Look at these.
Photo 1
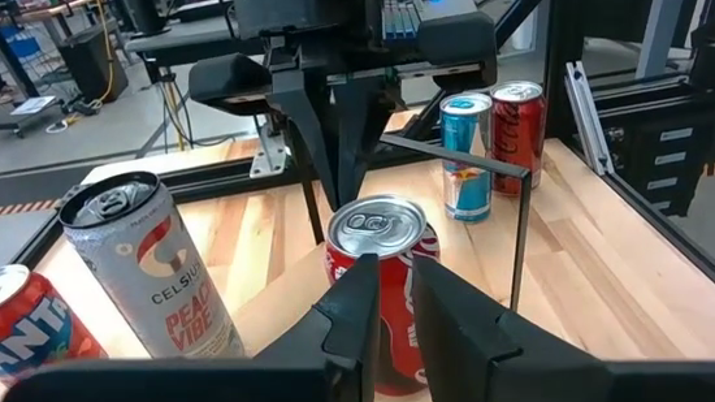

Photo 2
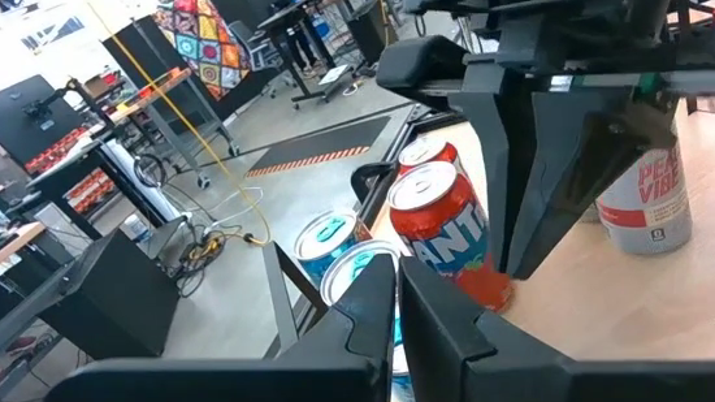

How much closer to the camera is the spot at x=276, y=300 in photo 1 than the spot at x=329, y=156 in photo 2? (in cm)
278.3

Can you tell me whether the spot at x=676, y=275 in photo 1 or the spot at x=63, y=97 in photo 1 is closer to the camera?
spot at x=676, y=275 in photo 1

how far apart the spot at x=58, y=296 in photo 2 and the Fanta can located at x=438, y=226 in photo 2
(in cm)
229.7

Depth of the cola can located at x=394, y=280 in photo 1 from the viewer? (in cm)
21.3

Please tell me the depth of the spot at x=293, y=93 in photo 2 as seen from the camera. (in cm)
508.2

